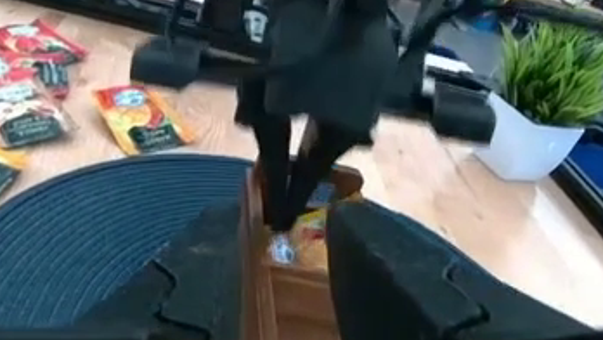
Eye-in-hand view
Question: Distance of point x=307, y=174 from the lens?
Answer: 30.4 centimetres, roughly.

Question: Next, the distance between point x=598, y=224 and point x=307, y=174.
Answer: approx 35.7 centimetres

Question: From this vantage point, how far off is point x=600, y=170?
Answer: Approximately 266.1 centimetres.

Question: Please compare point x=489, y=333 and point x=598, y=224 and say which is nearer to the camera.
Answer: I'd say point x=489, y=333.

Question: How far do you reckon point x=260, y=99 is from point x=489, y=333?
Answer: My estimate is 22.5 centimetres.

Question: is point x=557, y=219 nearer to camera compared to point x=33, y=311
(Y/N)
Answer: N

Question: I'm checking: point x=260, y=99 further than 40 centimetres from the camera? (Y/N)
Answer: N

